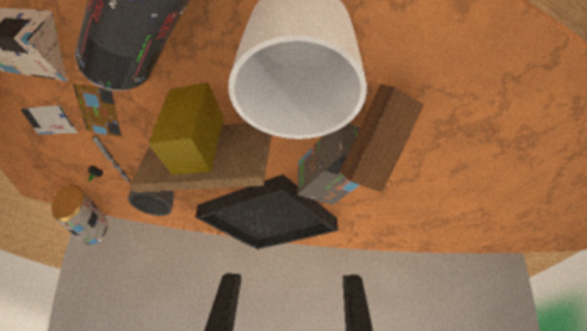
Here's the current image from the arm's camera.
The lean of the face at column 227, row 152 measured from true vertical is 10 deg.
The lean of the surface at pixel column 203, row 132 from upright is 0 deg.
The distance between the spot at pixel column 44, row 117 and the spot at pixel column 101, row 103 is 0.117 metres.
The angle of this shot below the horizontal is 35 deg.
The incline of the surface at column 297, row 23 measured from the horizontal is 89 deg.
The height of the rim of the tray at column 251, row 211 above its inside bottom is 0.018 metres.
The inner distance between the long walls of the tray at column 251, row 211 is 0.148 metres.
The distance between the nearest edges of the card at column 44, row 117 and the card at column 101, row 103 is 0.020 metres.
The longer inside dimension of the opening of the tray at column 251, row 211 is 0.165 metres.
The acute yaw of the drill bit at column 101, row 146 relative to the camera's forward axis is 6 deg.
